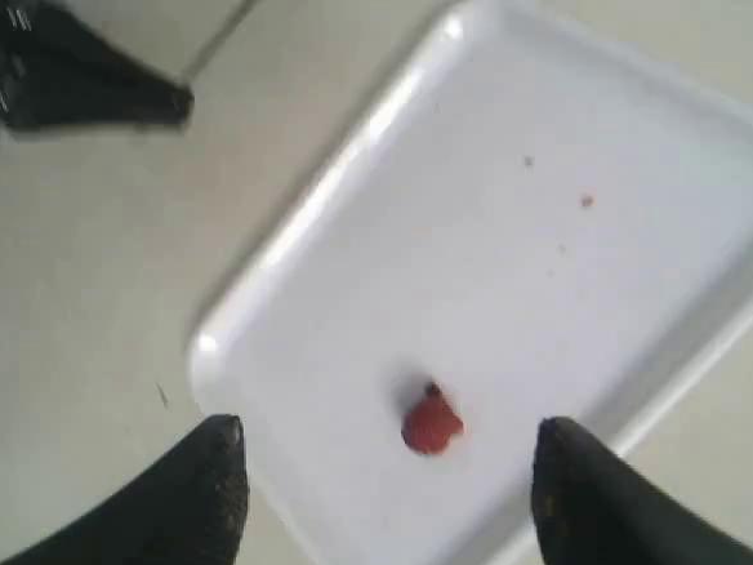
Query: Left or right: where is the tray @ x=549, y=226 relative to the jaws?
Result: The tray @ x=549, y=226? right.
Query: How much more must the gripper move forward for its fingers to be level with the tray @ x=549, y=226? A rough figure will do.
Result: Close to 16 centimeters.
